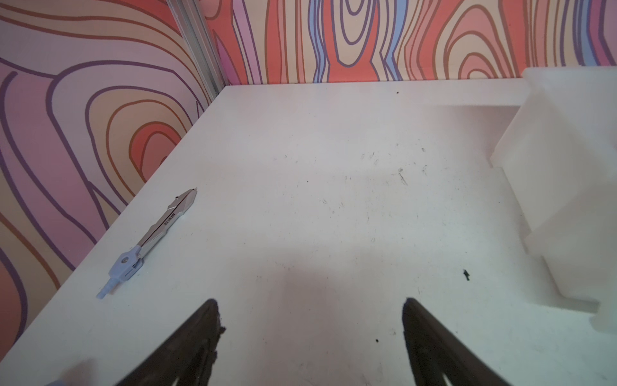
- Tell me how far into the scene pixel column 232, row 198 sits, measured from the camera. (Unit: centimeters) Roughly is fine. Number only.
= 24
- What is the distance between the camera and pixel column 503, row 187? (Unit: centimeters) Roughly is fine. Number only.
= 21
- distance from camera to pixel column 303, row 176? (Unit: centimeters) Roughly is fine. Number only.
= 25
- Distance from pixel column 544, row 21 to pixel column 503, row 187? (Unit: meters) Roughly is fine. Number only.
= 0.29
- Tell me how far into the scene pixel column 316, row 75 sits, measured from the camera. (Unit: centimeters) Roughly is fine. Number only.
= 42
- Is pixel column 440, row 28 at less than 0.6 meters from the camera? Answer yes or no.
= Yes.
